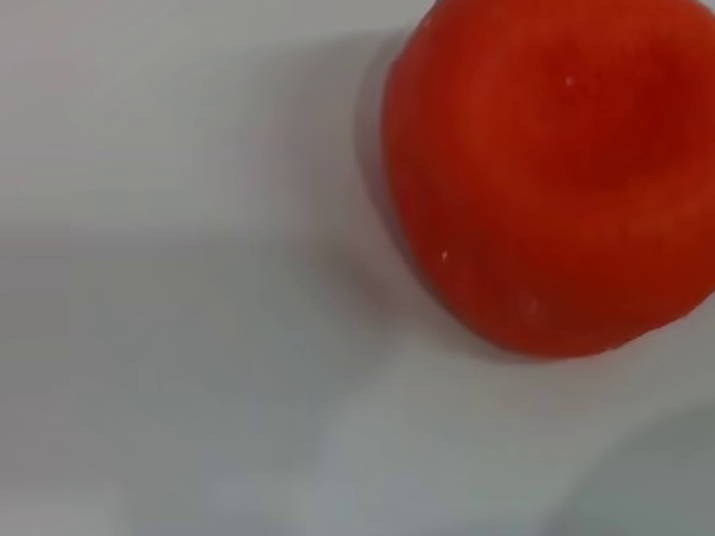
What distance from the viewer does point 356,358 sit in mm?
272

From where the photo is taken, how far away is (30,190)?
27.2 centimetres

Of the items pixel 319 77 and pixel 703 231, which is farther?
pixel 319 77

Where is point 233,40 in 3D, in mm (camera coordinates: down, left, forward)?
(-52, 28, 299)

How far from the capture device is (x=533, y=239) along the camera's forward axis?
242 mm

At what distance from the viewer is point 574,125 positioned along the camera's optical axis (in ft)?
0.82

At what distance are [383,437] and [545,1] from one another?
0.311 ft

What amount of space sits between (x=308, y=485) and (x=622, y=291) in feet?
0.24

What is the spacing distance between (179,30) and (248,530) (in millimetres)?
117

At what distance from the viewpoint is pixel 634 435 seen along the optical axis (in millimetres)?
278

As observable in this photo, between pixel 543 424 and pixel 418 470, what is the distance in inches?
1.23

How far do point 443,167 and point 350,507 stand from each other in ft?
0.23

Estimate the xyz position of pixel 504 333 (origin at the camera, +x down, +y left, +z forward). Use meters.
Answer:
(0.014, -0.031, 0.267)

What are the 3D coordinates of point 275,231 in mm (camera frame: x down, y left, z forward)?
(-8, 18, 280)

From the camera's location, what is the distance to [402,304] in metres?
0.28

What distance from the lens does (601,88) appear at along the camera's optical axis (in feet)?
0.83

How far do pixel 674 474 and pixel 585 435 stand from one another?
0.02m

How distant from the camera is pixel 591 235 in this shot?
0.787 feet

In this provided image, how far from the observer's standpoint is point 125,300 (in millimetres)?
266
